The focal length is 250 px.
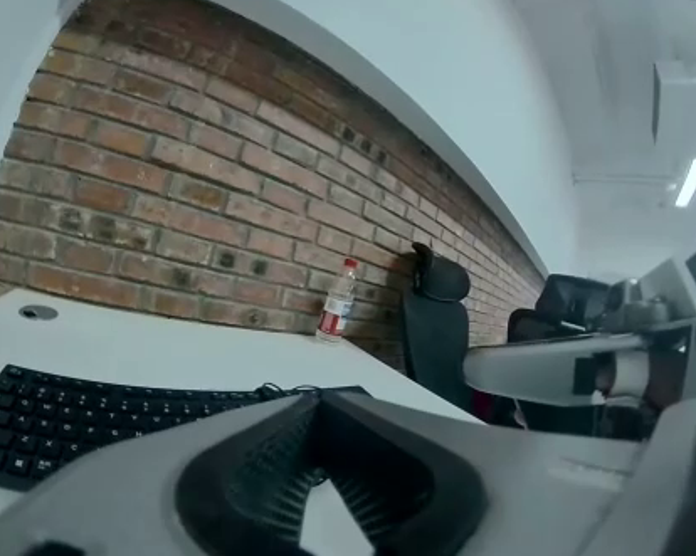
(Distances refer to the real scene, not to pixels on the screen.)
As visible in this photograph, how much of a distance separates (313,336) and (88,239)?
621mm

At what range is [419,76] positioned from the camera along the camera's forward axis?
0.646m

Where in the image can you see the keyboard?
[89, 420]

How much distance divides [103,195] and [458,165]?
1151mm

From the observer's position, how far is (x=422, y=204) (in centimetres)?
98.9

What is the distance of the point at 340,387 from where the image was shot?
0.473m

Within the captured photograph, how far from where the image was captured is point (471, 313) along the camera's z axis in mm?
1465

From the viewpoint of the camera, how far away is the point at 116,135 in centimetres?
34.7

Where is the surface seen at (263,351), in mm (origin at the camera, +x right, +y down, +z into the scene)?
(-180, 161, 512)

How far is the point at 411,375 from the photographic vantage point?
0.684m

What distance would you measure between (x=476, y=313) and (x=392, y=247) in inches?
36.89

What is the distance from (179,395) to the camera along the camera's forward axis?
0.776 ft

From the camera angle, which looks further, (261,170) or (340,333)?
(340,333)

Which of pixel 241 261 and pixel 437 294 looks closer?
pixel 241 261

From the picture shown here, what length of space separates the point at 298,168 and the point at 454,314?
0.784m

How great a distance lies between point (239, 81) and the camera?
0.486m

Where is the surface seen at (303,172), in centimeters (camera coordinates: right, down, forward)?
(-11.5, -28.7, 64.3)

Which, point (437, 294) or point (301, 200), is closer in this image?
point (301, 200)
